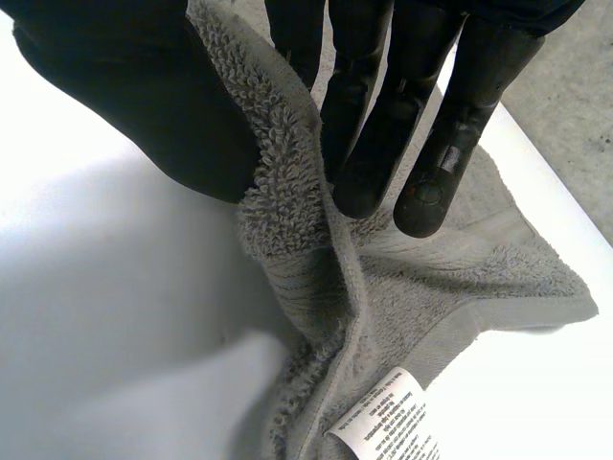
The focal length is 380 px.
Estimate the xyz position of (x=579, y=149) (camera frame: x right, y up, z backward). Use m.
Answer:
(0.423, 0.117, -0.570)

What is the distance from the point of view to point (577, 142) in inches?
22.49

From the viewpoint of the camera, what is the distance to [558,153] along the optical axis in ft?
1.932

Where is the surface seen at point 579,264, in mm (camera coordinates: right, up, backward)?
(342, -46, -461)

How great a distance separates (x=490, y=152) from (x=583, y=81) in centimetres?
21.2

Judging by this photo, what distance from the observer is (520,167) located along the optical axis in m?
0.526

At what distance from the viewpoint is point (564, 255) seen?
0.450 meters

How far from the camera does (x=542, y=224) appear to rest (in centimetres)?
46.1

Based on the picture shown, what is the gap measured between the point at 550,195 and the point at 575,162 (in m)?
0.101

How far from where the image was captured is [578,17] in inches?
21.49

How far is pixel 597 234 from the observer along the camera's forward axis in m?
0.557

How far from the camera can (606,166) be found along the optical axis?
0.552m

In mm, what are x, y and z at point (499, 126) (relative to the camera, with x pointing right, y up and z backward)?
(298, 153, -568)

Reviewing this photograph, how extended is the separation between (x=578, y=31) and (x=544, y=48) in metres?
0.044

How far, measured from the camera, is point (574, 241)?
490mm
